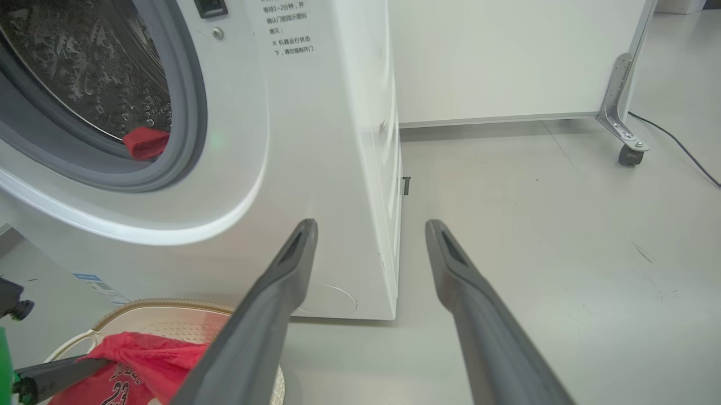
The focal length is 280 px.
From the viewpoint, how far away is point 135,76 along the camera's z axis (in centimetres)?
53.5

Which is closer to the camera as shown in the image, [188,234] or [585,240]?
[188,234]

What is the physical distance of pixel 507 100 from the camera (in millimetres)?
750

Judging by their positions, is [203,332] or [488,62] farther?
[488,62]

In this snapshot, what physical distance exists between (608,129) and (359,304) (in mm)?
800

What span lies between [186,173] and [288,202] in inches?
4.74

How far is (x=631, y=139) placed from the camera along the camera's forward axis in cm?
64.7

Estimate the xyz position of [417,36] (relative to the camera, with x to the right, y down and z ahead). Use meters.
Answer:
(0.144, -0.403, 0.676)

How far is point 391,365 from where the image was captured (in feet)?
1.305

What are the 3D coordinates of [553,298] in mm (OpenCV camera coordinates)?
(313, 158, 439)

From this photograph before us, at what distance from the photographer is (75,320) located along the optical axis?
1.812ft

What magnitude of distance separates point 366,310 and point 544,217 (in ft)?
1.403

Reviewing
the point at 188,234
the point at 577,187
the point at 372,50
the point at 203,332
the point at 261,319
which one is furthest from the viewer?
the point at 577,187

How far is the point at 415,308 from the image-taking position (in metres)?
0.459

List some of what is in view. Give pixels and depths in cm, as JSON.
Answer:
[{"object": "castor", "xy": [631, 156], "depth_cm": 63.7}]

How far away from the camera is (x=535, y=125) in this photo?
85.2 cm

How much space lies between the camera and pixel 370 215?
0.279 metres

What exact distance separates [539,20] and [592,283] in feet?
1.880
